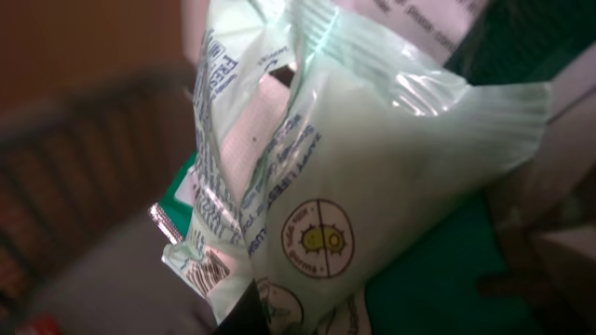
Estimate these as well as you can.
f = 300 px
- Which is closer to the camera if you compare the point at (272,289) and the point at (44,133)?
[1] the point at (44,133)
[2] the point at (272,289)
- 2
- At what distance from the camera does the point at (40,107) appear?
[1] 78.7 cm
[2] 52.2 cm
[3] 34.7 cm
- 3
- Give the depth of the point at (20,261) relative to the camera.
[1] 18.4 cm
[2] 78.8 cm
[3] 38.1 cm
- 3
